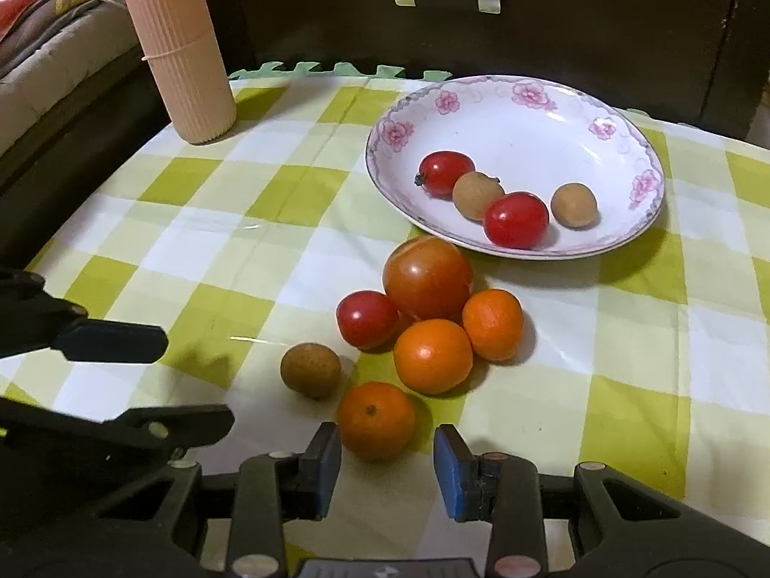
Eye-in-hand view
How wide is the big tomato located at <426, 278>, for grasping purposes, in meters? Leave out the unit.
0.041
